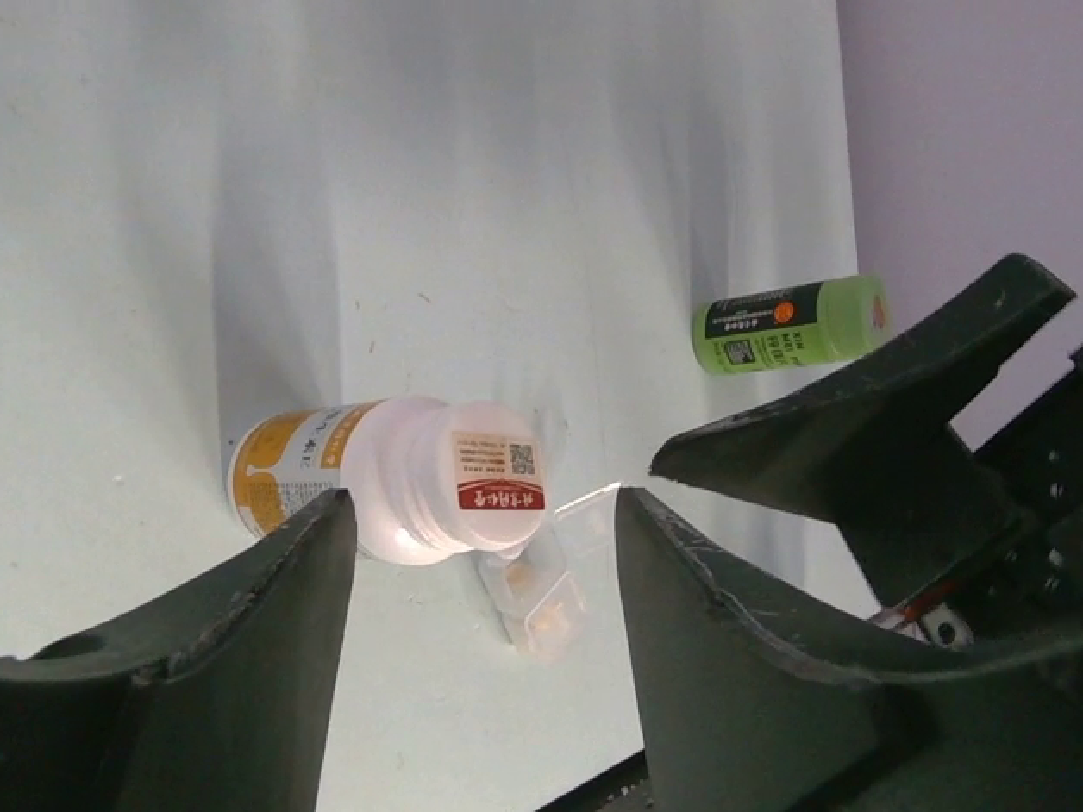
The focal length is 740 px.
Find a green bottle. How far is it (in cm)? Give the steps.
Location: (813, 323)
Endpoints: (696, 346), (887, 311)
Size in the image = √((887 - 696)² + (346 - 311)²) = 194 px
True size ≈ 11.1 cm
Distance from the camera = focal length · true size / size in the image = 740 · 11.1 / 194 = 42.3 cm
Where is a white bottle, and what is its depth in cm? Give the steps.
Location: (433, 461)
Endpoints: (387, 400), (387, 561)
Size in the image = 561 - 400 = 161 px
True size ≈ 4.3 cm
Distance from the camera = focal length · true size / size in the image = 740 · 4.3 / 161 = 19.8 cm
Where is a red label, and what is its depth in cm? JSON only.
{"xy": [488, 495], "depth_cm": 19.0}
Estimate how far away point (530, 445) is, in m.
0.20
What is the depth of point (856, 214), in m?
0.79
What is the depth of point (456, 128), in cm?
34.5
